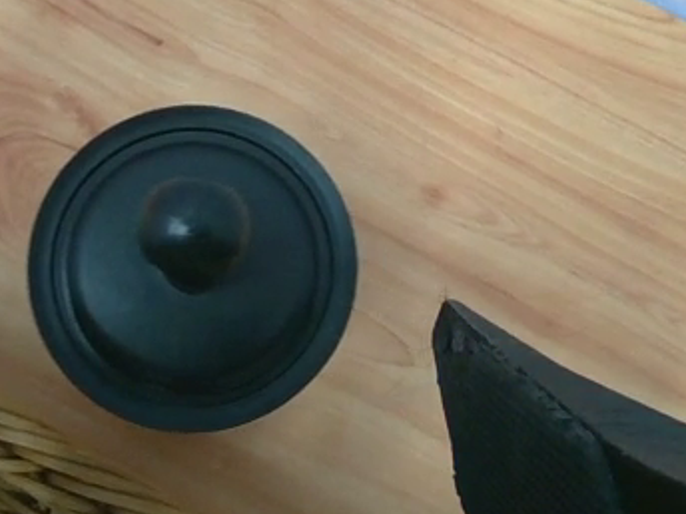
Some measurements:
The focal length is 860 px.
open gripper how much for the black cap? 6.0 cm
